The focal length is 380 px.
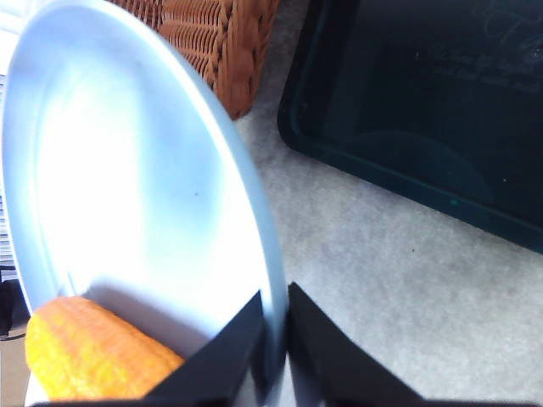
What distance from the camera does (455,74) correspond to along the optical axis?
0.190m

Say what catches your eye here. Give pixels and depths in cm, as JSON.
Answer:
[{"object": "corn", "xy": [93, 360], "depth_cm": 14.5}]

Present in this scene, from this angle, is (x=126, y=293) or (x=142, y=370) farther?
(x=126, y=293)

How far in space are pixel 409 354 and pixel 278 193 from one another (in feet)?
0.422

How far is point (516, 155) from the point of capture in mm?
172

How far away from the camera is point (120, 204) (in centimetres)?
17.6

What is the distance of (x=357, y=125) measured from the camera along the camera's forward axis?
22.4cm

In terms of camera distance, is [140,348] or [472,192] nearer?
[140,348]

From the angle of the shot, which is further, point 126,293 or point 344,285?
point 344,285

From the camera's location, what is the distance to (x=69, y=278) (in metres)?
0.211

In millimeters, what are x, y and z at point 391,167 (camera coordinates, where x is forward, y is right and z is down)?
(210, 62, -19)

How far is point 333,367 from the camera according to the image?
74 mm

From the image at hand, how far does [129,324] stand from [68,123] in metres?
0.099

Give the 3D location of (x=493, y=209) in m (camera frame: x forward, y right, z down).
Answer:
(0.178, 0.099, 0.003)

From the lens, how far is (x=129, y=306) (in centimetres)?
17.7

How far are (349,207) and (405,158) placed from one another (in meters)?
0.045

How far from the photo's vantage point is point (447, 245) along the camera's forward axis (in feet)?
0.637

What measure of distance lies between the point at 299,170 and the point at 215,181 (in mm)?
131
